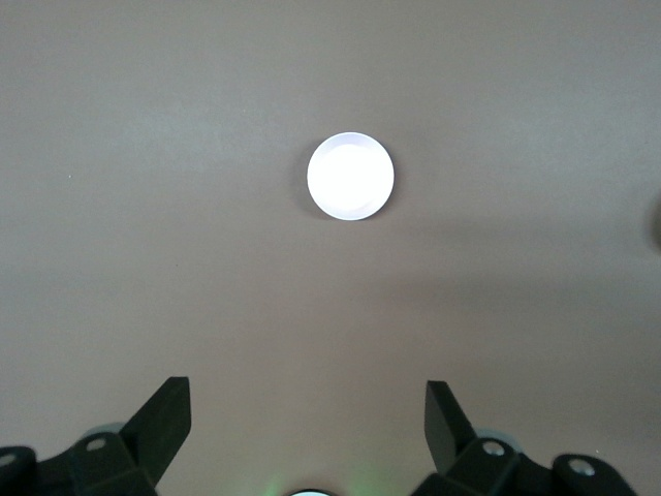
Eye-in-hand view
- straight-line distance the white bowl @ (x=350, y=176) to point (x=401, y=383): 0.341 meters
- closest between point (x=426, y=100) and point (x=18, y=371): Point (x=426, y=100)
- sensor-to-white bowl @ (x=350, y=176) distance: 0.593 meters
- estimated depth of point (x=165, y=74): 0.574 meters
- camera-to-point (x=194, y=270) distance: 0.625 meters
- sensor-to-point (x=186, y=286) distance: 0.630 meters
